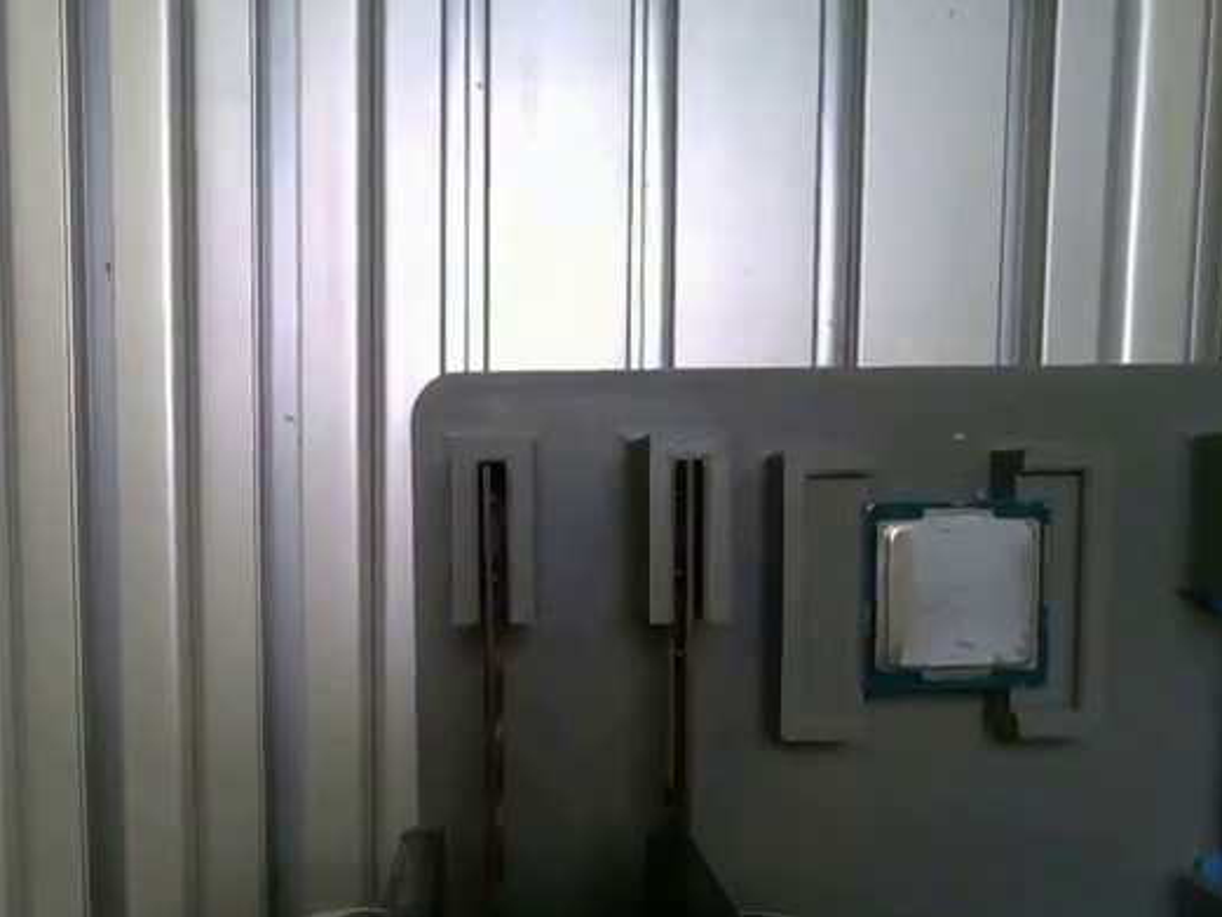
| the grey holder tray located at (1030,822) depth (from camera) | 19.3cm |
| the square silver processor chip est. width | 3.2cm |
